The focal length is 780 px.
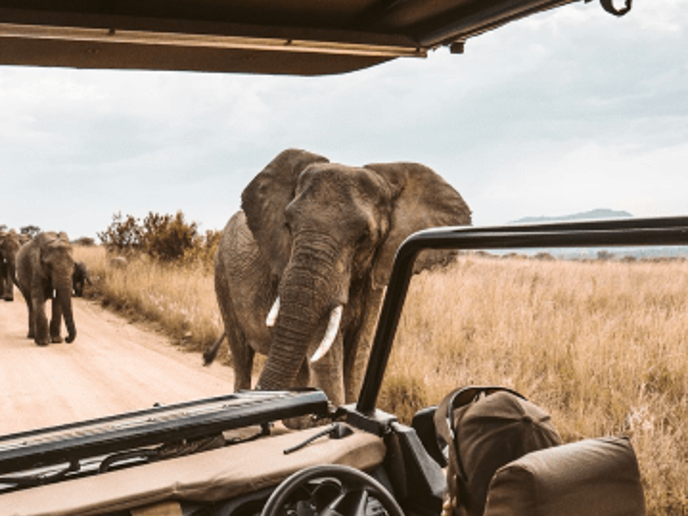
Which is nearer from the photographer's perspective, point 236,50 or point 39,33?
point 39,33

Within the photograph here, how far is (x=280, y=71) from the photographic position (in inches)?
169

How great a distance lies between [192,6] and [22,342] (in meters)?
11.1

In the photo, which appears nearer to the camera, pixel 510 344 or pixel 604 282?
pixel 510 344

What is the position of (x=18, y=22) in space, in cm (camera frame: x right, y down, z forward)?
(-131, -95, 299)

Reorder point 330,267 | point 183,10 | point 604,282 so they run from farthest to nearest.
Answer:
point 604,282
point 330,267
point 183,10

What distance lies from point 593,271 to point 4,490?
14148 millimetres

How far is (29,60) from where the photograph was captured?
3614 millimetres

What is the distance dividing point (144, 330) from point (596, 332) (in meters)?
8.26

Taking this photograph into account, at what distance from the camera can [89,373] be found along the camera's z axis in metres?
9.68

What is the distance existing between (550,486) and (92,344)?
1202cm

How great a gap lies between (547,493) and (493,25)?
96.6 inches

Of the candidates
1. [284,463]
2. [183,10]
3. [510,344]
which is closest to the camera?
[284,463]

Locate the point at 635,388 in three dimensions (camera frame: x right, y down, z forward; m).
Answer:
(2.56, 1.14, 7.21)

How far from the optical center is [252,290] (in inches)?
312

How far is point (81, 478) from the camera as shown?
8.32 ft

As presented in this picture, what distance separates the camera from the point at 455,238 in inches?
106

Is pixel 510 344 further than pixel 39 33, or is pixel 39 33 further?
pixel 510 344

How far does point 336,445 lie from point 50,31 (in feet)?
6.56

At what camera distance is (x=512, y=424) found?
1819 mm

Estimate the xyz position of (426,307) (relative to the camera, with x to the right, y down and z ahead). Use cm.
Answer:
(113, 68, 1111)

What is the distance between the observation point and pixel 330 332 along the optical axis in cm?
643

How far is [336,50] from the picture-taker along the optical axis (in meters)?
3.75
